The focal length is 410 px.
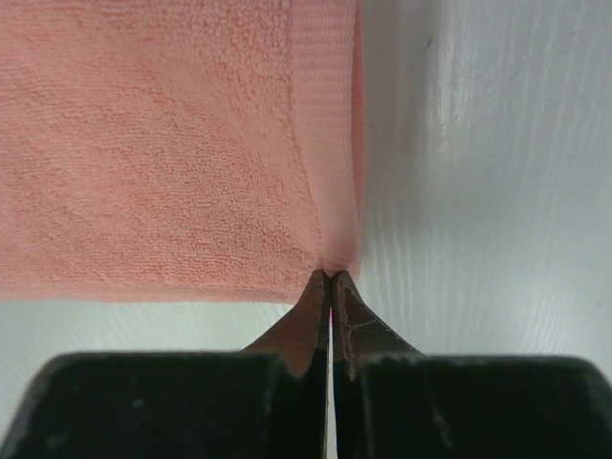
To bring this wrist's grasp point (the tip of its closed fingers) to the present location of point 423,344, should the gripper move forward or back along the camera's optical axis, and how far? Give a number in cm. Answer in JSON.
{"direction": "forward", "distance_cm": 4.2}

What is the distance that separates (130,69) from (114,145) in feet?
0.095

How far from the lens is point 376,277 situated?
0.558 ft

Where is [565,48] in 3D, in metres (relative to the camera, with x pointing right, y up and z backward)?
(0.074, 0.051, -0.111)

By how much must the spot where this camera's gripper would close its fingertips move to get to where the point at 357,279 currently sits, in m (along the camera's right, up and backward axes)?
(0.012, -0.003, -0.020)

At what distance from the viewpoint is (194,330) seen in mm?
204

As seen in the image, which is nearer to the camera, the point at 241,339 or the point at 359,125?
the point at 359,125

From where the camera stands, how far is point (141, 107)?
140 mm

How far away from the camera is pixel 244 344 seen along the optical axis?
20.5 centimetres

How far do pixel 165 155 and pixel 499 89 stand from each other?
0.369ft

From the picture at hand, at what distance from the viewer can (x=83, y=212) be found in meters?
0.167

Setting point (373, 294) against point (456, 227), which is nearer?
point (456, 227)

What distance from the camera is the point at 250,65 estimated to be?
0.128m

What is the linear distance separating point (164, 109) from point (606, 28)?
0.134 m

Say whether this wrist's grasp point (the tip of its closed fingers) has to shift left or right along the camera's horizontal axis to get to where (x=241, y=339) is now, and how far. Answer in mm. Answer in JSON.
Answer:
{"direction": "left", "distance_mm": 40}

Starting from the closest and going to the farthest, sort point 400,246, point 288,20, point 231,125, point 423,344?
1. point 288,20
2. point 231,125
3. point 400,246
4. point 423,344

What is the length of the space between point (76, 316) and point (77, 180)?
0.274ft

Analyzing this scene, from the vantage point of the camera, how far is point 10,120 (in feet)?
0.486

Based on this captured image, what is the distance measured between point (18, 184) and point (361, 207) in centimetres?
12.9

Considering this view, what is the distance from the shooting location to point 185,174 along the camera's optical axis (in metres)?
0.152

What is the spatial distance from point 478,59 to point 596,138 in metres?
0.047

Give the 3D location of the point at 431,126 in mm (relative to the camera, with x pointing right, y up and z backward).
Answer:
(41, 33, -130)

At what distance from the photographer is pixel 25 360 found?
0.238 m

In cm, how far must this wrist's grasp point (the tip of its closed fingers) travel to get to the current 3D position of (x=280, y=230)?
2.6

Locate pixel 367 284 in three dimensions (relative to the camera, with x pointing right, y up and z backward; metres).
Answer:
(0.026, -0.023, -0.173)

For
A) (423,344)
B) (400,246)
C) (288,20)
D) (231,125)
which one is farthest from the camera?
(423,344)

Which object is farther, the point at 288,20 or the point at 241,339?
the point at 241,339
